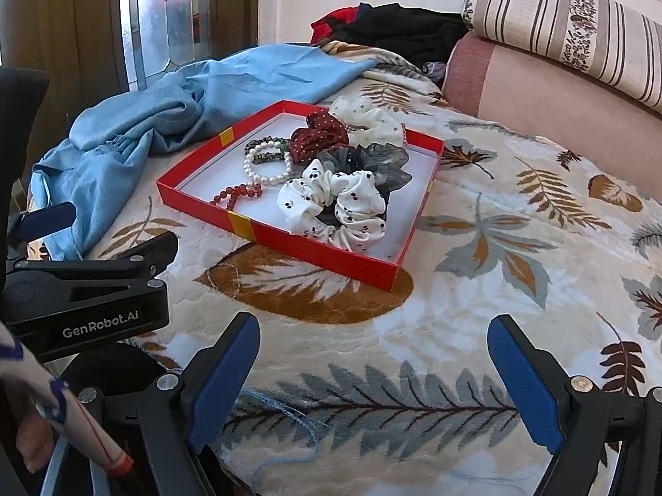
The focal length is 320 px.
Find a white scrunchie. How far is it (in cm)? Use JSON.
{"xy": [305, 197], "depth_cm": 24.7}
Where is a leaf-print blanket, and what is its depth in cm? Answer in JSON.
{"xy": [374, 421], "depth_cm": 17.5}
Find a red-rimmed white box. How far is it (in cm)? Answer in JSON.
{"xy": [383, 265], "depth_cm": 23.6}
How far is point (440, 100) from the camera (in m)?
0.67
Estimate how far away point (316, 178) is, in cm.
23.8
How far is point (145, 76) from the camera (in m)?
0.77
